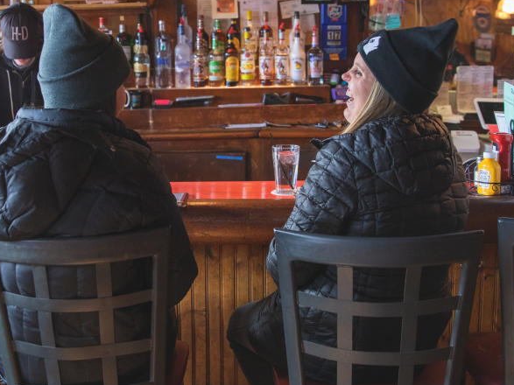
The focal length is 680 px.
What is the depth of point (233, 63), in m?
4.66
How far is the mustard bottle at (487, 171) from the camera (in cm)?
210.0
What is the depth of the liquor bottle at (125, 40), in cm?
483.6
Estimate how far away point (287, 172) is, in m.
2.07
